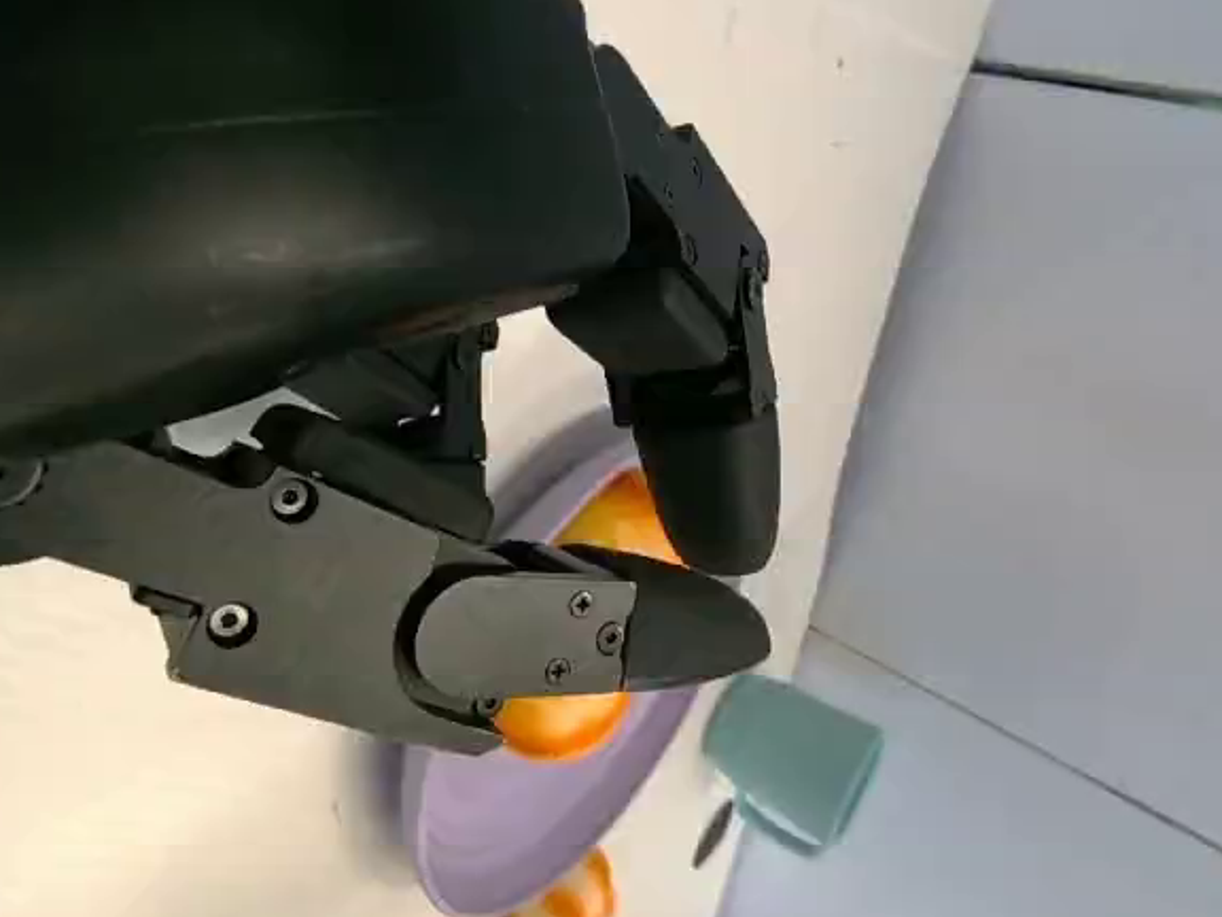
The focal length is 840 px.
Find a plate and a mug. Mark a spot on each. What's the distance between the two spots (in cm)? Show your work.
Plate: pixel (495, 852), depth ≈ 33.1 cm
Mug: pixel (798, 760), depth ≈ 49.7 cm
Difference across the image ≈ 15.3 cm
Depth difference = 49.7 - 33.1 = 16.6 cm
Distance = sqrt(difference across the image^2 + depth difference^2) = sqrt(15.3^2 + 16.6^2) = 22.6 cm
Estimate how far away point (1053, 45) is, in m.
0.457
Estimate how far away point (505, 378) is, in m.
0.238
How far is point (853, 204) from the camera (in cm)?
41.3
